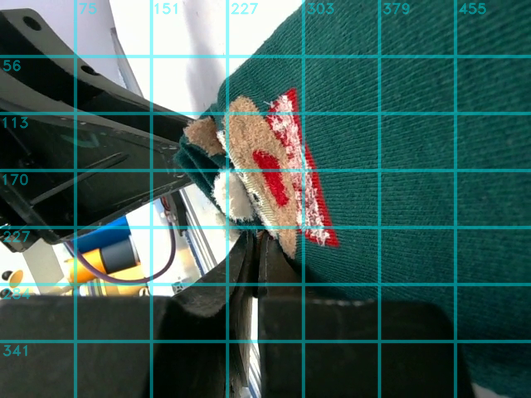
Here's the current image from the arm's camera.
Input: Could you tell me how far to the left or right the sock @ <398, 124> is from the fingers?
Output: Right 0.027m
